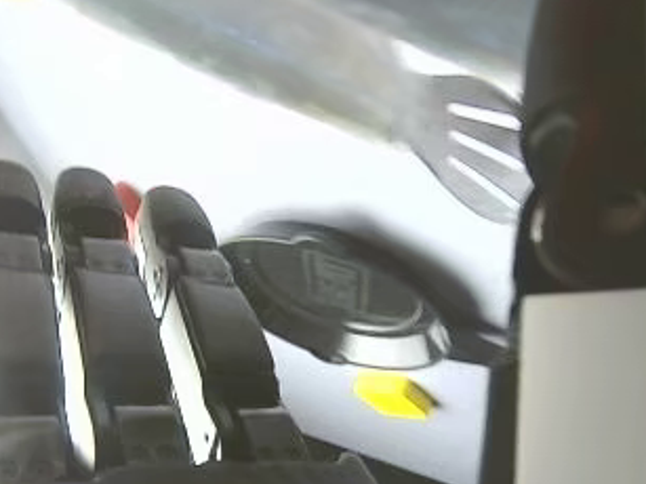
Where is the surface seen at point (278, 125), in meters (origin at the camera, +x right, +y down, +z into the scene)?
(-0.022, -0.054, 0.334)

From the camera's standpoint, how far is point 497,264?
354 mm

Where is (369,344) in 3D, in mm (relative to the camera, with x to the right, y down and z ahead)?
(31, 68, 451)

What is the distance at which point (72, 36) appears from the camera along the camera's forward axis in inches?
13.72

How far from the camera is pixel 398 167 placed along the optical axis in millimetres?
326

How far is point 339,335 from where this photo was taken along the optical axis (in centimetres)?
45.6

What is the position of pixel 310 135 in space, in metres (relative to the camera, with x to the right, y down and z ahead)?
(-0.007, -0.049, 0.331)

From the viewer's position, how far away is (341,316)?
1.433 ft

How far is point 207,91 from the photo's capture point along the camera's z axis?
1.109 feet

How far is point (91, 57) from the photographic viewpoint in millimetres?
355

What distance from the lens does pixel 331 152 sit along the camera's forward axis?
1.100 feet

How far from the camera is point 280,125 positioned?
334 mm
